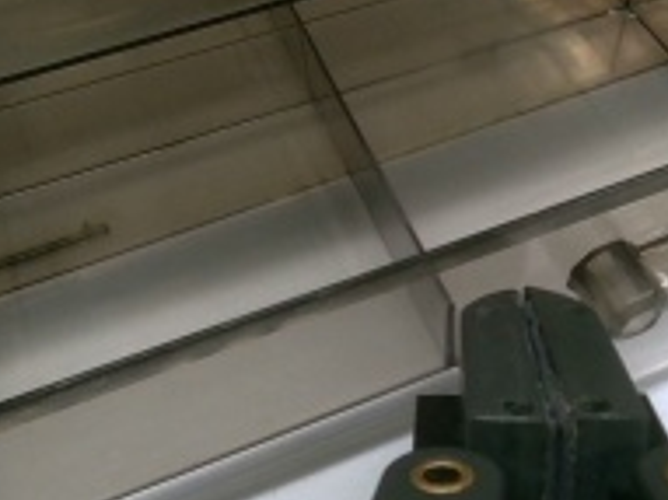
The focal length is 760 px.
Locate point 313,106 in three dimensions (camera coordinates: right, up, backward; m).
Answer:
(-0.004, 0.029, -0.160)

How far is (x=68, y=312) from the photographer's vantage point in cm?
13.9

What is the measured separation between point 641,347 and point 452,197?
0.045m

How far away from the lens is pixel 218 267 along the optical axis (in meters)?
0.141

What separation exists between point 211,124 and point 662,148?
0.296 feet

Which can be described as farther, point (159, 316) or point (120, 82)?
point (120, 82)

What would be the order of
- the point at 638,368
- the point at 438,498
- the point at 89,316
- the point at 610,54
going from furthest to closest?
the point at 610,54, the point at 89,316, the point at 638,368, the point at 438,498

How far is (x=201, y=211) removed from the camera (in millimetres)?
148

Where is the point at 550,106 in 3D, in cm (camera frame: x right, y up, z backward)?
(4.5, 3.0, -15.5)

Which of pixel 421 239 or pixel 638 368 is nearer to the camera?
pixel 638 368

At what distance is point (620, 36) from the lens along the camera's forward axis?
16.5 centimetres

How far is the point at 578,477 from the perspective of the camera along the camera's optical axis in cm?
6.8

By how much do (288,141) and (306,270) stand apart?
0.099 feet

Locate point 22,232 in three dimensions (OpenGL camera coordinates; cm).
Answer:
(-5.6, 0.3, -14.9)

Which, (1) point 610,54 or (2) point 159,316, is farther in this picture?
(1) point 610,54

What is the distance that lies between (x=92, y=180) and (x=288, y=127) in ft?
0.127

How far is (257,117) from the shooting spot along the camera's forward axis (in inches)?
6.27

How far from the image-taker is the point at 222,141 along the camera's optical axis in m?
0.156

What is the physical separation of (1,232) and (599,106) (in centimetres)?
11.8

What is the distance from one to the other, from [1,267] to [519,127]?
0.330ft

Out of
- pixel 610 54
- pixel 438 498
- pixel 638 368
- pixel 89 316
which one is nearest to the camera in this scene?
pixel 438 498

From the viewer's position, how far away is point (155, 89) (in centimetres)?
16.8

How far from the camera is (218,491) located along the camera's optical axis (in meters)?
0.116
